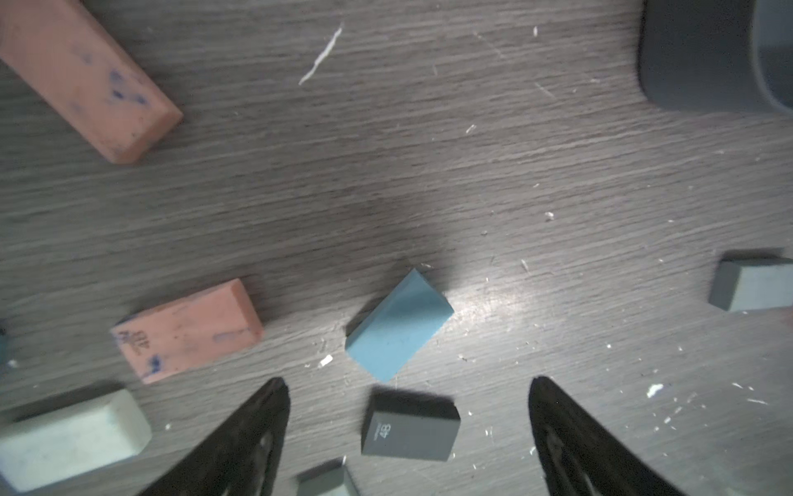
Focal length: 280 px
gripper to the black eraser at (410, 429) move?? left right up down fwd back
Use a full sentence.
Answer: Seen from the gripper's frame, the fingertips reach the black eraser at (410, 429) by moving 0 inches right, 2 inches down and 1 inch forward.
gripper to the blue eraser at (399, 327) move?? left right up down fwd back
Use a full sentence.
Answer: Seen from the gripper's frame, the fingertips reach the blue eraser at (399, 327) by moving 0 inches left, 0 inches up and 1 inch forward.
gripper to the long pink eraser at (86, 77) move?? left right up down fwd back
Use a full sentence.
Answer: Seen from the gripper's frame, the fingertips reach the long pink eraser at (86, 77) by moving 4 inches left, 4 inches up and 1 inch forward.
